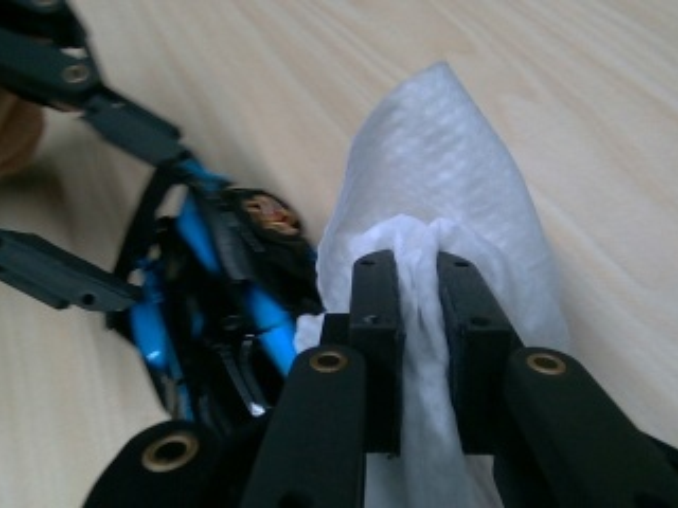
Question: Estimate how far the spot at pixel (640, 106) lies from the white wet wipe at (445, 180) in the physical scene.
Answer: 12.5 cm.

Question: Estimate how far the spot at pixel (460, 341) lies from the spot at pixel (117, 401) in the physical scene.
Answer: 14.5 cm.

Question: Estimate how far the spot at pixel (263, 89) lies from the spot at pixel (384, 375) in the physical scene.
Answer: 18.8 cm.

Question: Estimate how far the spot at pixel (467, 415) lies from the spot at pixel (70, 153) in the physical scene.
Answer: 24.1 cm.

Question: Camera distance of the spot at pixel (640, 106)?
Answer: 16.8 cm.

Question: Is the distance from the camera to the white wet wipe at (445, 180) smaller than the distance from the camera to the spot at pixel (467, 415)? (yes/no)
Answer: No.

